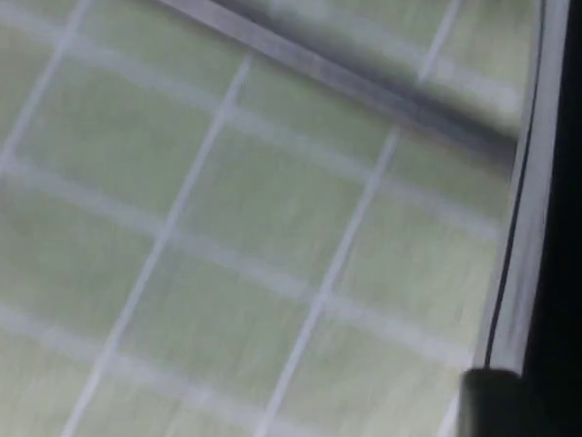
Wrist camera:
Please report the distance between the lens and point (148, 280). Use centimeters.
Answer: 24.4 centimeters from the camera.
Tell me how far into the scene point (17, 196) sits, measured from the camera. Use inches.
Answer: It's about 9.5 inches away.
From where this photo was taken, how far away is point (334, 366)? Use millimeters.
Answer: About 249 millimeters from the camera.
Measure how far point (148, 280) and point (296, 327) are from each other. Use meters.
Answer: approx 0.044 meters
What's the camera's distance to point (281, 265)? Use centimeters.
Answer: 24.9 centimeters, roughly.
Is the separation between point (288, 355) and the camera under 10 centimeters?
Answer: No.
